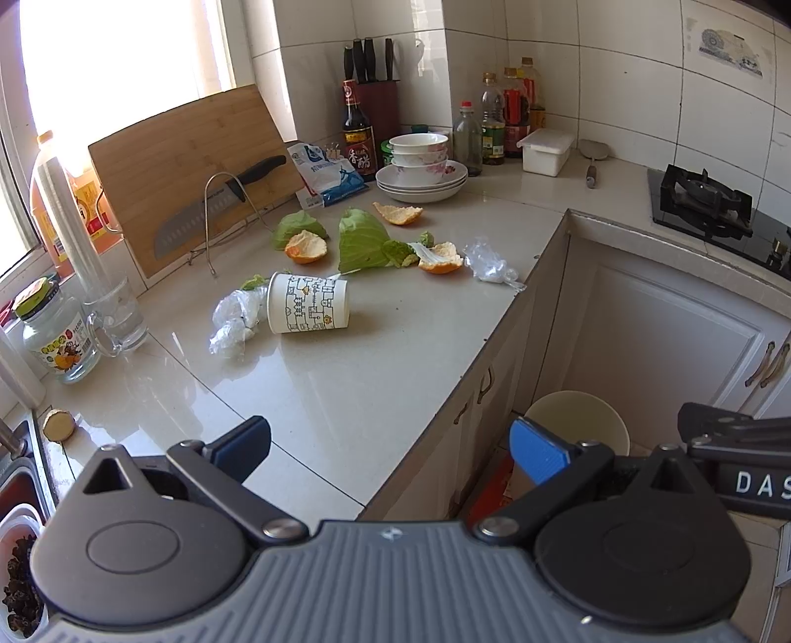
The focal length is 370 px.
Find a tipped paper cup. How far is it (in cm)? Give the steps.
Location: (308, 303)
Endpoints: (266, 303), (348, 298)
Span in pixels = sqrt((348 - 266)**2 + (303 - 298)**2) = 82 px
True span ~ 9.0 cm
Distance from the camera = focal length * true span / span in pixels = 370 * 9.0 / 82 = 40.6 cm
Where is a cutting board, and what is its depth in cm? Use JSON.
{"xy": [193, 168], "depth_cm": 51.4}
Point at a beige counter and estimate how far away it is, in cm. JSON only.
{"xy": [346, 396], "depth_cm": 34.8}
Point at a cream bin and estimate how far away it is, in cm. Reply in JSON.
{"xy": [579, 421], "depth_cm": 77.2}
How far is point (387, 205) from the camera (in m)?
0.683
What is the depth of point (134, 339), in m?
0.436
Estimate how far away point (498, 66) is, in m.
0.849
